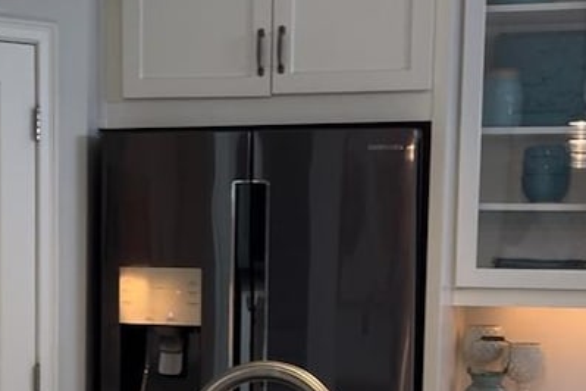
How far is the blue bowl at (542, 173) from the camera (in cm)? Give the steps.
Edges: (546, 144), (546, 204)
True size ≈ 16.7 cm
Size in the image = 204 - 144 = 60 px
Focal length ≈ 1270 px
Depth = focal length × true size / size in the image = 1270 × 16.7 / 60 = 353.5 cm
